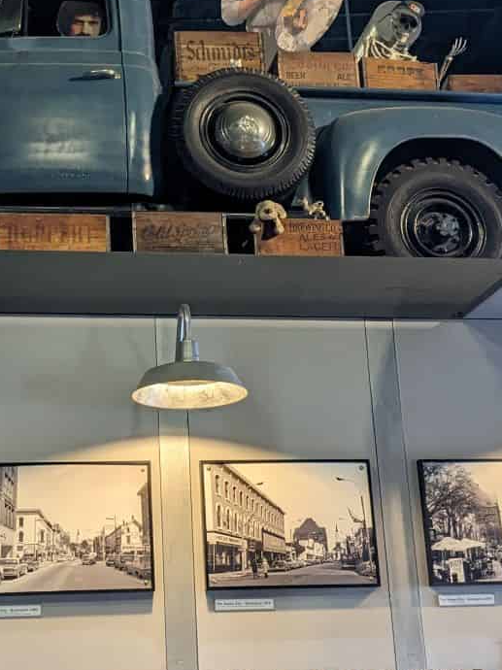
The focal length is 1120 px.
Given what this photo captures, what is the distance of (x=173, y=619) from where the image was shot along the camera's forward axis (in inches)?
206

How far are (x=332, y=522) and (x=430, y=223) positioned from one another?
1.61 m

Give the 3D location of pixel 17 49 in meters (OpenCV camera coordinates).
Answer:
(-1.12, -1.38, 5.27)

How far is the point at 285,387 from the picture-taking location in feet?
18.5

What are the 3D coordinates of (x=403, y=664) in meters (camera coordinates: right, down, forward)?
(0.71, 1.55, 5.40)

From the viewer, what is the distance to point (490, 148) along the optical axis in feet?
18.9

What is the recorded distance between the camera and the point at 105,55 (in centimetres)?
532

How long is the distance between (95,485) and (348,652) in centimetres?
142

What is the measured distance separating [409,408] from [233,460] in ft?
3.15

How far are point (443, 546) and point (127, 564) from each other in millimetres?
1550

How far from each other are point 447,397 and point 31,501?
7.11 ft

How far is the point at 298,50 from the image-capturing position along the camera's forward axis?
19.2 ft

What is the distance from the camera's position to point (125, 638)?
515 centimetres

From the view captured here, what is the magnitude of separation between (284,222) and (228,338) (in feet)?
2.23

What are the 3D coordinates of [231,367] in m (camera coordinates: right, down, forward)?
(-0.10, 0.16, 5.57)

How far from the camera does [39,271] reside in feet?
16.3

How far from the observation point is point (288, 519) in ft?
17.8

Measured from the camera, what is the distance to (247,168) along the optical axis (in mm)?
5370
